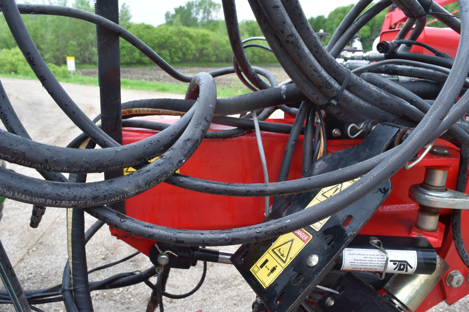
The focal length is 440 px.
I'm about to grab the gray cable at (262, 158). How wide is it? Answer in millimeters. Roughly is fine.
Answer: 8 mm
